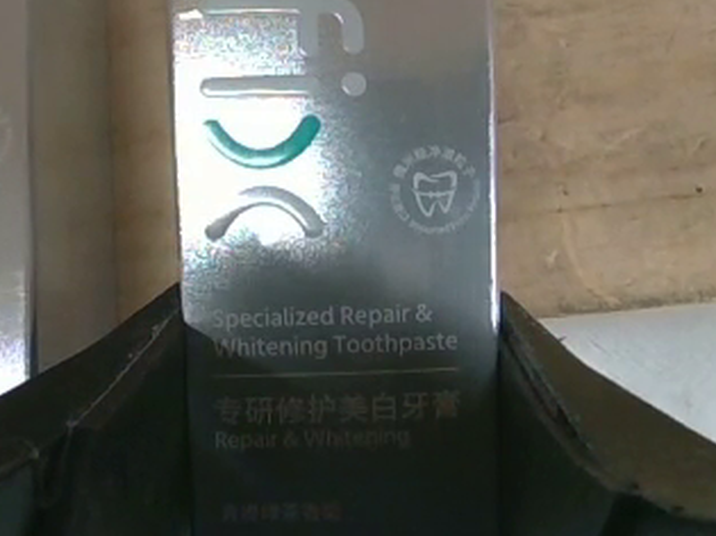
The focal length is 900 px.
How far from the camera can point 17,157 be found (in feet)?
0.431

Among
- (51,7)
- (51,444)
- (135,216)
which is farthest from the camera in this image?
(135,216)

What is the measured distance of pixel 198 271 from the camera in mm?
120

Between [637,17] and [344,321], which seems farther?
[637,17]

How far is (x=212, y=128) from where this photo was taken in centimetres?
11.8

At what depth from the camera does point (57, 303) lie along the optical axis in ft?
0.447

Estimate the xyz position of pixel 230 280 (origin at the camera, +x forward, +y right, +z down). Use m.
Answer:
(0.120, -0.017, 0.001)

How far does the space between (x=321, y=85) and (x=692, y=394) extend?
297mm

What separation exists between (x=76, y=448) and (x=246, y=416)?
0.131ft

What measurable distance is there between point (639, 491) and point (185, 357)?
0.230ft

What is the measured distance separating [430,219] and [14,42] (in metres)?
0.069

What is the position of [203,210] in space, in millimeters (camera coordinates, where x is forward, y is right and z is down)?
(119, -20, -8)

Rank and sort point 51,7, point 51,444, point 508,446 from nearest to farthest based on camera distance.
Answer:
1. point 51,444
2. point 508,446
3. point 51,7

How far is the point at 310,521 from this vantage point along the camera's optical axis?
0.396 ft

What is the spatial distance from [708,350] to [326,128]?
0.297 m

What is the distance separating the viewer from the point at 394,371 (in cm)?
12.0

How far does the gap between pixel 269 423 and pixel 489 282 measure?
3.5cm

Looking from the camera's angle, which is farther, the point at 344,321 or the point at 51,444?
the point at 344,321

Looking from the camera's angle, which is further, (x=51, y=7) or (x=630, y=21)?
(x=630, y=21)

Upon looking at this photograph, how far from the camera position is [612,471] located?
0.076 m

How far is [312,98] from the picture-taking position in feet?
0.384

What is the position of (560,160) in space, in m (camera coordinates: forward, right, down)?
(0.165, 0.038, -0.020)

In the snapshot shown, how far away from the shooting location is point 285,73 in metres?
0.117
